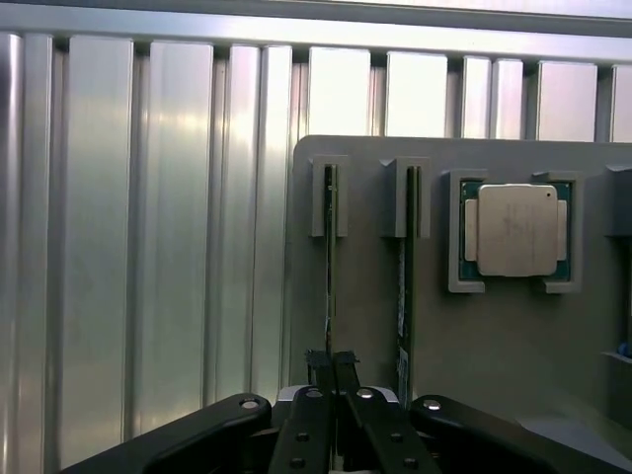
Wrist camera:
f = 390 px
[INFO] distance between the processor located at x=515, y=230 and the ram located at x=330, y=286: 90 mm
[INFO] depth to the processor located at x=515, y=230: 179 mm
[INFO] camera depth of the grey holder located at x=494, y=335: 194 mm
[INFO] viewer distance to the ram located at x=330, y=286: 187 mm
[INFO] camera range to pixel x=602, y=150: 196 mm
